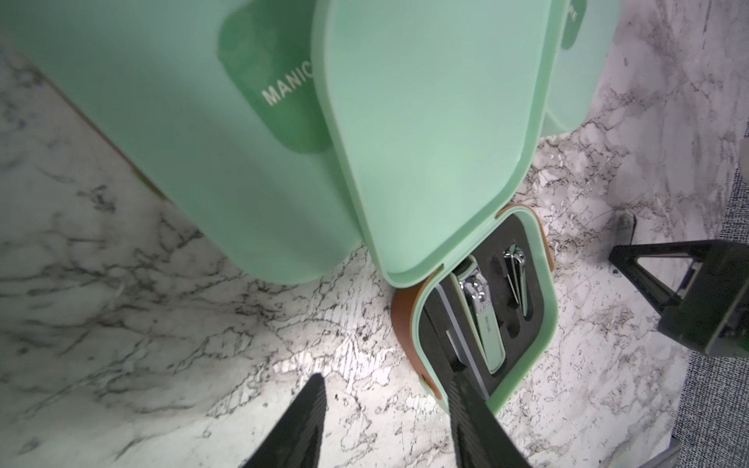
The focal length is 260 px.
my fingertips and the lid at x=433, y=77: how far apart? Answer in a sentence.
The lid at x=433, y=77 is located 0.097 metres from the end effector's fingertips.
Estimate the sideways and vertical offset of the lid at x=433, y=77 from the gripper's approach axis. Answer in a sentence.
Aligning the claw with the lid at x=433, y=77 in the tool frame takes 0.015 metres right and 0.093 metres up.
